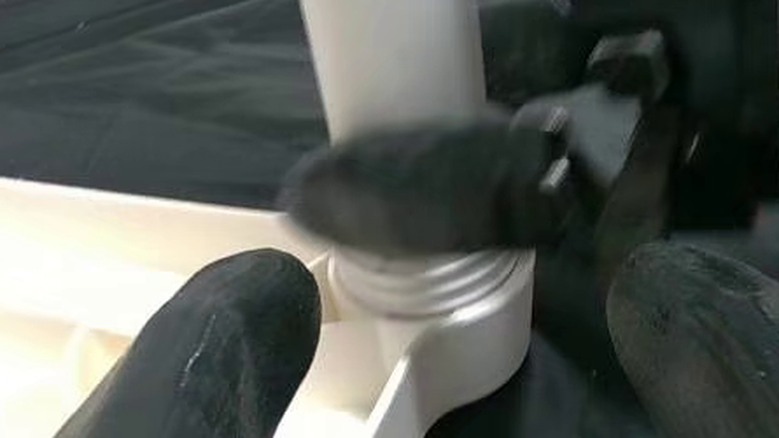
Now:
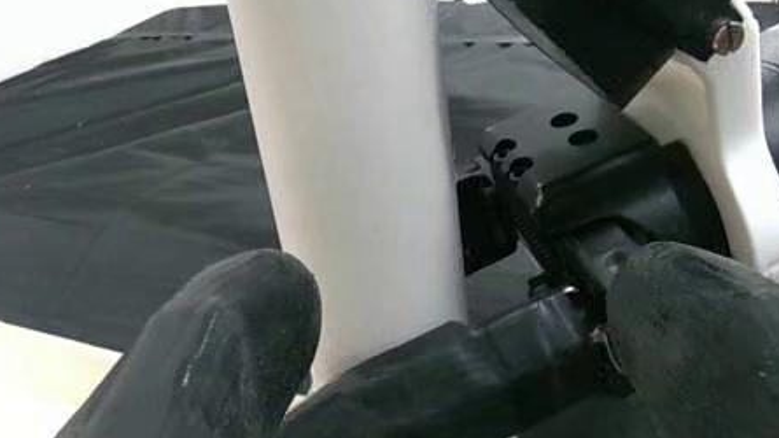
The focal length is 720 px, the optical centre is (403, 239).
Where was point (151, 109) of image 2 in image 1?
[154, 5]
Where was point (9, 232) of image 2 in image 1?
[15, 126]
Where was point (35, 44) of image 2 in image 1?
out of view
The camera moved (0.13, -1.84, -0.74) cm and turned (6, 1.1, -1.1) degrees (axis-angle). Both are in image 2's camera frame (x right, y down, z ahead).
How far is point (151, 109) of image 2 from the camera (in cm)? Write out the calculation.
In image 1: (154, 5)
Lens distortion: small
With the camera's turn undone = (154, 5) rotated by (-6, -1.1, 1.1) degrees = (149, 80)
Disparity in y = 80 − 109 = -29 px
Pixels from centre = 80 − 239 = -159 px
Depth = (focal length × move down − pixels from centre × move ahead) / disparity = (720 × (-1.84) − (-159) × (-0.74)) / (-29) = (-1324.8 − 117.66) / (-29) = -1442.46 / (-29) = 49.7 cm
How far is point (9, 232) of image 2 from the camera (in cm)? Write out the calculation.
In image 1: (15, 126)
Lens distortion: small
With the camera's turn undone = (15, 126) rotated by (-6, -1.1, 1.1) degrees = (3, 194)
Disparity in y = 194 − 232 = -38 px
Pixels from centre = 194 − 239 = -45 px
Depth = (focal length × move down − pixels from centre × move ahead) / disparity = (720 × (-1.84) − (-45) × (-0.74)) / (-38) = (-1324.8 − 33.3) / (-38) = -1358.1 / (-38) = 35.7 cm
